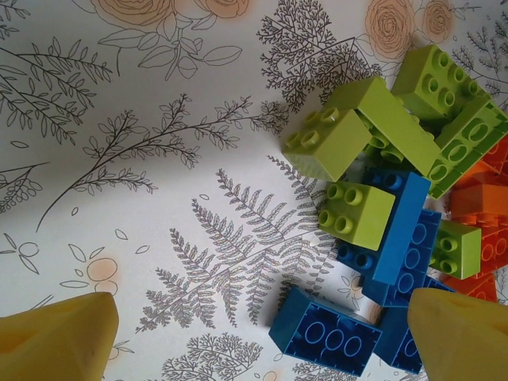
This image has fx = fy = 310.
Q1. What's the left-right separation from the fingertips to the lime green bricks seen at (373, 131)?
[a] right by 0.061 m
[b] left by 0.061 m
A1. [a] right by 0.061 m

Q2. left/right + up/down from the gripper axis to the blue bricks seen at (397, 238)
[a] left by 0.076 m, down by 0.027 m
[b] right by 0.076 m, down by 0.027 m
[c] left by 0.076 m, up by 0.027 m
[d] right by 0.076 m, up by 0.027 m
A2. [b] right by 0.076 m, down by 0.027 m

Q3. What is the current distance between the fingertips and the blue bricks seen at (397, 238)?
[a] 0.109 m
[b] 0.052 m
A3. [a] 0.109 m

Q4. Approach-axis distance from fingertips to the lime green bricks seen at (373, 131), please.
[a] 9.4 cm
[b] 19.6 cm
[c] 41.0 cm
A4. [a] 9.4 cm

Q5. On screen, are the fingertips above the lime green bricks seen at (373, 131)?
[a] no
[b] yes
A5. [a] no

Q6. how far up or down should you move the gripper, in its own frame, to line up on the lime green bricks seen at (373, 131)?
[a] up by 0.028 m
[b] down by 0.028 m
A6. [a] up by 0.028 m

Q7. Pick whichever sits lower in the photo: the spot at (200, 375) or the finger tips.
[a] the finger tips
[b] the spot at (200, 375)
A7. [b] the spot at (200, 375)

